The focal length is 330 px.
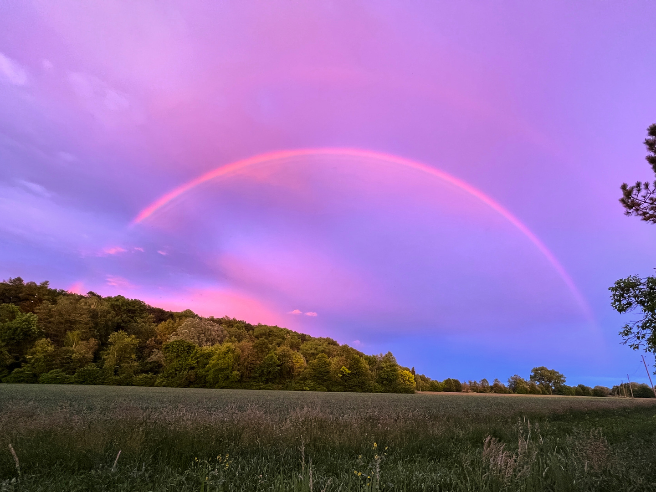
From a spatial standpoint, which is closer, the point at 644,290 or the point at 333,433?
the point at 333,433

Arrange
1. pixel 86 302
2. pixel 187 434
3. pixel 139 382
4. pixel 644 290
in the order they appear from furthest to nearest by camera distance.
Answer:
pixel 86 302 → pixel 139 382 → pixel 644 290 → pixel 187 434

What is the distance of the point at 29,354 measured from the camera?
2060 inches

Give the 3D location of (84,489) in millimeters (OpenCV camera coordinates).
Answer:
(-3169, 3203, 4528)

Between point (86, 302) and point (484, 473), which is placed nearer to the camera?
point (484, 473)

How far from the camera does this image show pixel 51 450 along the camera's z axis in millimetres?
5693

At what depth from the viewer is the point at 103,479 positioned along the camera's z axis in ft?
15.7

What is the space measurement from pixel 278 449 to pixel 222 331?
78763mm

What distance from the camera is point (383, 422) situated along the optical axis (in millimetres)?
9917

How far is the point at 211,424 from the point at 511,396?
244 ft

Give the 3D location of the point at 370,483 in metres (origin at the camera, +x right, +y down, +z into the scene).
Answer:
(0.56, 3.06, 4.18)

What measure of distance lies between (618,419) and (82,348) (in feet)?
233

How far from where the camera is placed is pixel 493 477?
13.7 feet

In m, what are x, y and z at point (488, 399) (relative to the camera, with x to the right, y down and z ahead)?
(19.91, 18.99, 39.10)

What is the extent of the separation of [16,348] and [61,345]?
1042 centimetres

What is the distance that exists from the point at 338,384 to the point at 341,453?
241ft

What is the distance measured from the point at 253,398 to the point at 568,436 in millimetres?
23767

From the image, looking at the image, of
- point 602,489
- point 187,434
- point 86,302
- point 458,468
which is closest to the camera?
point 602,489

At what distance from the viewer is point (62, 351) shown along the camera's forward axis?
55.0 metres

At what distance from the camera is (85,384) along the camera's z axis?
52.3 m

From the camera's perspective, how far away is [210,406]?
16536 mm

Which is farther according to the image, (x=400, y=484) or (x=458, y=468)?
(x=458, y=468)

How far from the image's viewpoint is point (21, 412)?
10.8 meters
